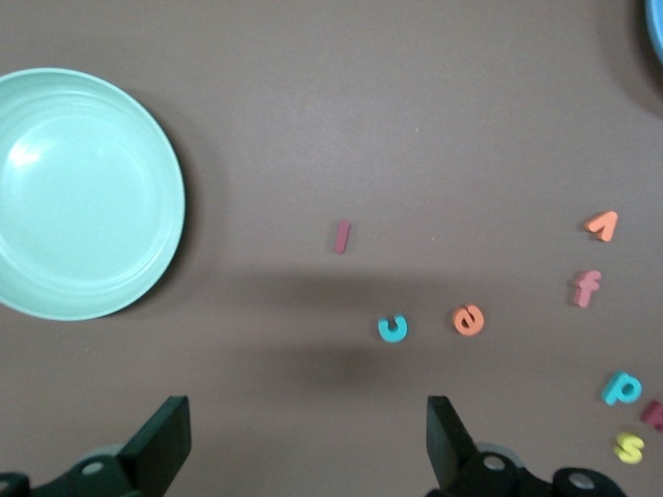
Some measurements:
**Question:** Point the gripper at the plate near [93, 185]: going by the camera picture, up or down?
**Answer:** up

**Question:** Lateral offset, tool tip to the plate near [93, 185] in cm? Digits only. Positive means right.
**Answer:** -19.2

**Question:** What's the remaining forward stroke to the plate near [93, 185] in cm? Digits only.
**Answer:** 17.9

